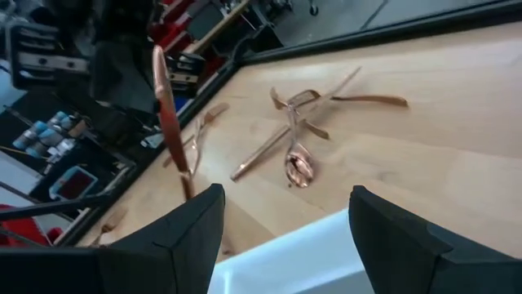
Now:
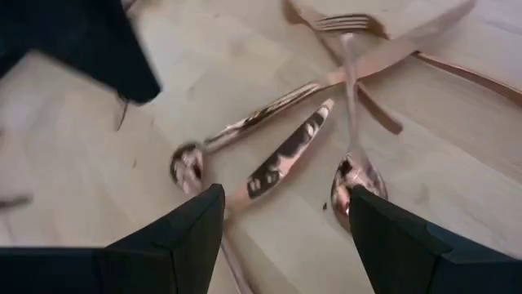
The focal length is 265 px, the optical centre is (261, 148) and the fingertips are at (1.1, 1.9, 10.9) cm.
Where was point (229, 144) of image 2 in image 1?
[243, 173]
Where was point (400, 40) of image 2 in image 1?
[325, 95]
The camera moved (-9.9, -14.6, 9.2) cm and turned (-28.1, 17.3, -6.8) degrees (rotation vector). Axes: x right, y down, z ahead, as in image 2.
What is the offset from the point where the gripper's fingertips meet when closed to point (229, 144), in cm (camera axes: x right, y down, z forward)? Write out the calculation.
Match in image 1: (243, 173)
Lens distortion: small
Corrected for the turn = (243, 173) rotated by (28.1, -17.3, 6.8) degrees = (157, 25)
Parallax in y = 25 − 144 = -119 px
Pixels from centre = 25 − 148 = -123 px
Depth = (focal length × move down − pixels from centre × move ahead) ÷ parallax = (265 × (-14.6) − (-123) × 9.2) ÷ (-119) = (-3869 − (-1131.6)) ÷ (-119) = -2737.4 ÷ (-119) = 23.0 cm
Right of the camera = (x − centre x) × depth ÷ focal length = (229 − 261) × 23.0 ÷ 265 = -2.8 cm
Down from the camera = (y − centre y) × depth ÷ focal length = (144 − 148) × 23.0 ÷ 265 = -0.3 cm
Offset = (right, down, depth) − fingertips = (-2.8, -0.3, 23.0) − (1.1, 1.9, 10.9) = (-3.9, -2.2, 12.1) cm
Between the fingers? no
